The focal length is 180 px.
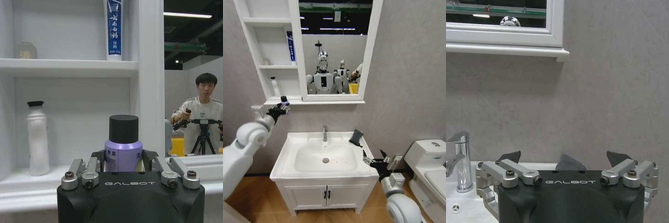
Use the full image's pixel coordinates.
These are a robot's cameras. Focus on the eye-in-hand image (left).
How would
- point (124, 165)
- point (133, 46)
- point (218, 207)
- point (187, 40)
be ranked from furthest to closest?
point (187, 40), point (218, 207), point (133, 46), point (124, 165)

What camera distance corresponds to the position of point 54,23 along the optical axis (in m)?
0.425

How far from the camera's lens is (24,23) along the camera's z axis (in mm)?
417

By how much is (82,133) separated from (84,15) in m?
0.282

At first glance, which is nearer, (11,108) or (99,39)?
(11,108)

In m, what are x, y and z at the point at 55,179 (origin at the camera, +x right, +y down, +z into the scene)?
(-0.105, 0.128, 0.343)

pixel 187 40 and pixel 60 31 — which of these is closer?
pixel 60 31

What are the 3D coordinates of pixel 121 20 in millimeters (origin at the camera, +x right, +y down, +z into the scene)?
(23, -199, 398)

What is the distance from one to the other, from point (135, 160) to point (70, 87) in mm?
283

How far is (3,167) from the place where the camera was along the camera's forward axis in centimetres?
34.7

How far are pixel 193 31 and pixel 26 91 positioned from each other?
4608 mm

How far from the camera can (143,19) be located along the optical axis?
1.114ft

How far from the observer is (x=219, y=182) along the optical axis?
0.365m

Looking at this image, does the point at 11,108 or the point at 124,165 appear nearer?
the point at 124,165

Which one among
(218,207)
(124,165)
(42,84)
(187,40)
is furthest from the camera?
(187,40)

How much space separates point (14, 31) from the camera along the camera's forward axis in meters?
0.415

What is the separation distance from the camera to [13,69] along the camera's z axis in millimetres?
337

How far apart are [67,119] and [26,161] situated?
135mm

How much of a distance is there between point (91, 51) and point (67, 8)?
0.113m

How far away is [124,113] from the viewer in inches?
17.75

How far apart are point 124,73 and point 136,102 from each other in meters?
0.068

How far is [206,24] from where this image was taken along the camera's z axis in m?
3.843

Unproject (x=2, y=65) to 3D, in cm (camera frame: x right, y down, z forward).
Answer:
(-19.5, -8.1, 32.5)
